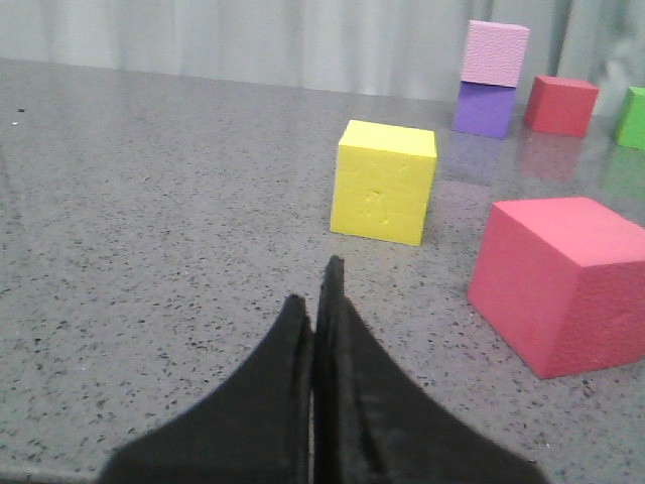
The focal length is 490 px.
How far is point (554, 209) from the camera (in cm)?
24.7
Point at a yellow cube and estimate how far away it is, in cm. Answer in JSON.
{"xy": [383, 182], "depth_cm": 30.9}
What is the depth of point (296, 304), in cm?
11.7
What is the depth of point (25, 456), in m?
0.166
